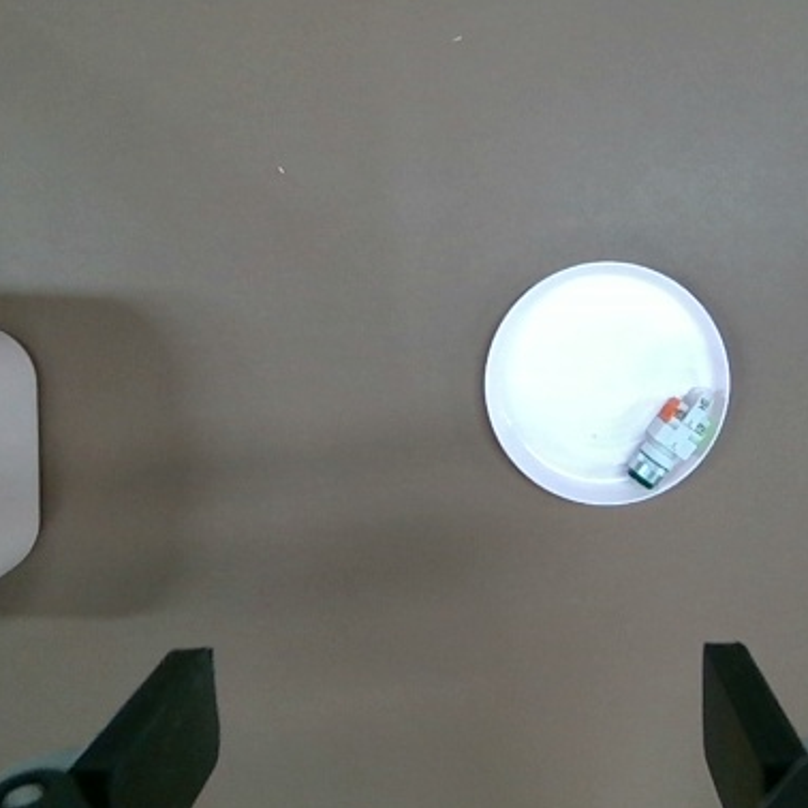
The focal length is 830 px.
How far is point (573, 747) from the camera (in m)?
0.663
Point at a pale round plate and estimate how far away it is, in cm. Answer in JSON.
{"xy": [606, 340], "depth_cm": 63.6}
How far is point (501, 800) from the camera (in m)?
0.667
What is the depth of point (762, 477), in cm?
64.5
